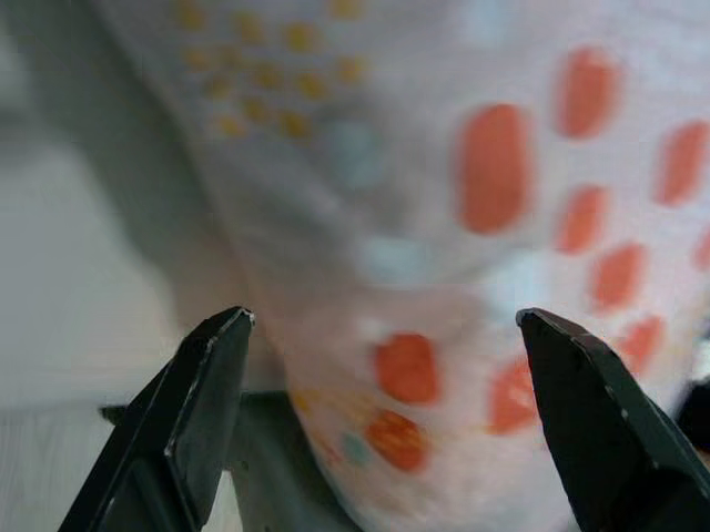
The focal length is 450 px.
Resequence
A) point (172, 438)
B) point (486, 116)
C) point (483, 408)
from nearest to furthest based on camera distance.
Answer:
point (172, 438) → point (486, 116) → point (483, 408)

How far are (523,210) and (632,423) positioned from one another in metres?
0.073

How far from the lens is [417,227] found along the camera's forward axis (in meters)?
0.133

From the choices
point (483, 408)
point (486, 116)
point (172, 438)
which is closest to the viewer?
point (172, 438)

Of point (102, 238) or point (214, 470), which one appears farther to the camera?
point (102, 238)

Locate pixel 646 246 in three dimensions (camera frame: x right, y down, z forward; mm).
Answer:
(100, -6, 155)

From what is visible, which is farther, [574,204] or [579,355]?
[574,204]

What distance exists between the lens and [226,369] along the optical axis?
0.092 metres

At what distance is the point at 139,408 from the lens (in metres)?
0.074

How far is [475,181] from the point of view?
12.4 cm

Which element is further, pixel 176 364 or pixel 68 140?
pixel 68 140

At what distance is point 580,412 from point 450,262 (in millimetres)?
64

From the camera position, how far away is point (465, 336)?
154mm

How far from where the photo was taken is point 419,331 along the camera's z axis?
0.515 ft

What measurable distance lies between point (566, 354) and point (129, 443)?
8.0 centimetres

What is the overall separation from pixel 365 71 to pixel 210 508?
98 millimetres

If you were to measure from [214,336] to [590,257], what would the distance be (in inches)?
4.74

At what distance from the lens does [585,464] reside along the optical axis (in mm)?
82

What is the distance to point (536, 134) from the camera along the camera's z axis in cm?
11.9

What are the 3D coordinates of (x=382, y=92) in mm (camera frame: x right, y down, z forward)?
(6, -42, 110)

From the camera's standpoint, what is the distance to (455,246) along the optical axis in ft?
0.447

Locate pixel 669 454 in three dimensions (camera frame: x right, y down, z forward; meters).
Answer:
(0.045, 0.028, 0.065)

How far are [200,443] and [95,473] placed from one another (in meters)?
0.017
